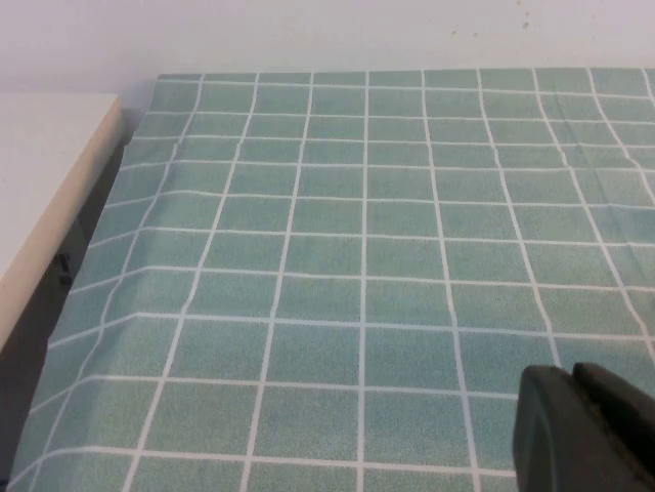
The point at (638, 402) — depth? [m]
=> 0.097 meters.
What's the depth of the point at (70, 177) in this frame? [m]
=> 0.452 meters.
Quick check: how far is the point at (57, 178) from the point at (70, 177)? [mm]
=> 11 millimeters.
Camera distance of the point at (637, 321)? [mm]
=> 332 millimeters.
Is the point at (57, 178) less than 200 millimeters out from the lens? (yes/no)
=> No.
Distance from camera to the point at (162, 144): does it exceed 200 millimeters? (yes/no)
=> Yes.
